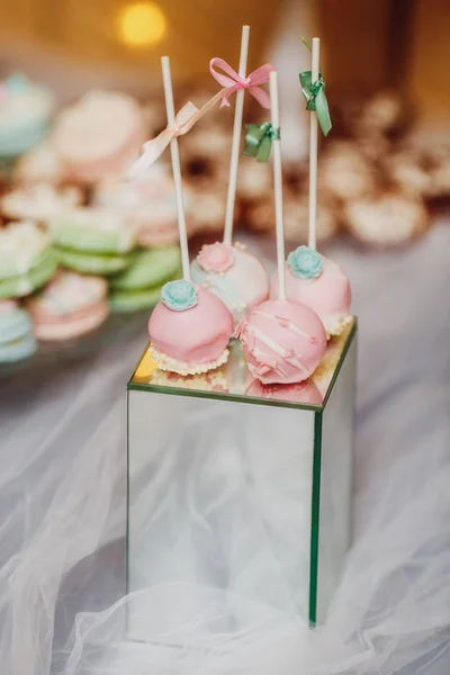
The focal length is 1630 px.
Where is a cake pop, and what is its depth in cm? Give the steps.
Location: (185, 302)
Edges: (164, 56), (194, 374)
Size in the image = sqrt((194 - 164)**2 + (374 - 56)**2) = 319 px
Actual size ~ 14.0 cm
Depth = focal length * actual size / size in the image = 1630 * 14.0 / 319 = 71.5 cm
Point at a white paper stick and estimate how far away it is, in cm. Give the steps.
Location: (278, 187)
Edges: (273, 72), (282, 299)
Size in the image = sqrt((282 - 273)**2 + (299 - 72)**2) = 227 px
Actual size ~ 9.8 cm
Depth = focal length * actual size / size in the image = 1630 * 9.8 / 227 = 70.4 cm
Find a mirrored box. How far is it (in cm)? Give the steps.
Location: (240, 488)
Edges: (147, 639), (354, 320)
Size in the image = sqrt((354 - 147)**2 + (639 - 320)**2) = 380 px
Actual size ~ 17.1 cm
Depth = focal length * actual size / size in the image = 1630 * 17.1 / 380 = 73.4 cm
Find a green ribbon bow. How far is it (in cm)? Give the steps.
Location: (316, 96)
Edges: (303, 38), (326, 135)
Size in the image = sqrt((326 - 303)**2 + (135 - 38)**2) = 100 px
Actual size ~ 4.4 cm
Depth = focal length * actual size / size in the image = 1630 * 4.4 / 100 = 71.7 cm
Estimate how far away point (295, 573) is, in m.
0.728
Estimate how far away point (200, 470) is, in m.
0.737
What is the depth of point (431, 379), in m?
0.935
